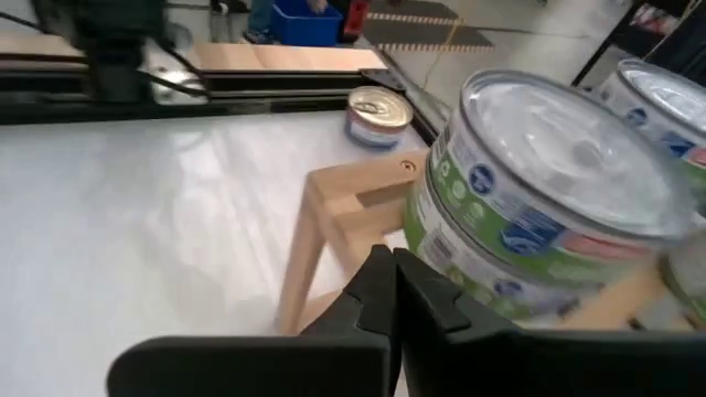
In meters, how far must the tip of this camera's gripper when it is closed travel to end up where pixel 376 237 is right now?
0.044

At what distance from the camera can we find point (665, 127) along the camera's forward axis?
0.175m

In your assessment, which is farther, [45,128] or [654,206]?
[45,128]

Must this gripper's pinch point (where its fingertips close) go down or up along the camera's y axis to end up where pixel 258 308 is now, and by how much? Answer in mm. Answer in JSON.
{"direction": "down", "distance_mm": 70}

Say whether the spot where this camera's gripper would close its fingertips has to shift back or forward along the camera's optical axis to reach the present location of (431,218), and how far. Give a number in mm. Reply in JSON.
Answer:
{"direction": "forward", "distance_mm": 25}

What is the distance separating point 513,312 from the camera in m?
0.127

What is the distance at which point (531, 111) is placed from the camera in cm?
12.7

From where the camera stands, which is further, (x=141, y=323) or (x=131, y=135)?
(x=131, y=135)

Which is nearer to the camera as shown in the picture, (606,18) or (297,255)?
(297,255)

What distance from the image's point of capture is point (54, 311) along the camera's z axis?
0.248m

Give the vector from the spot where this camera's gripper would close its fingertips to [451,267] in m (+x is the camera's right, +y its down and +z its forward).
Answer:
(0.024, 0.006, 0.020)

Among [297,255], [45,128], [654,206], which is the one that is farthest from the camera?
[45,128]

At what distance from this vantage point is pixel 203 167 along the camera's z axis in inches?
14.78

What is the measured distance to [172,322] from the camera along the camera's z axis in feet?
0.867

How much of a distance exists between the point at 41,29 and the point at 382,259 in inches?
23.11

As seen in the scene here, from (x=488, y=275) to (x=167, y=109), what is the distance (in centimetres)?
40.7

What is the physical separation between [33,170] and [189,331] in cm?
21.5

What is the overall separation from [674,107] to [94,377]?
14.64 inches

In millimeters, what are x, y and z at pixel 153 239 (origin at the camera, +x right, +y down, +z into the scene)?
(-176, 34, 305)

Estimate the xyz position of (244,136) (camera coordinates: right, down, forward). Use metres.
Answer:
(-0.136, -0.076, 0.427)

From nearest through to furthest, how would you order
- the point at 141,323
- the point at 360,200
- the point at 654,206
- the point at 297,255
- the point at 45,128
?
the point at 654,206
the point at 360,200
the point at 297,255
the point at 141,323
the point at 45,128

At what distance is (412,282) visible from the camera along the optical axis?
80 mm

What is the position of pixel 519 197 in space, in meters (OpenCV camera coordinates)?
(0.046, -0.001, 0.102)

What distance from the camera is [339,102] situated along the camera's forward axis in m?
0.516

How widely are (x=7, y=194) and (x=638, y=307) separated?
0.448 m

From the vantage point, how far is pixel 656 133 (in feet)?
0.584

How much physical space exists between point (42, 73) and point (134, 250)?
0.829 feet
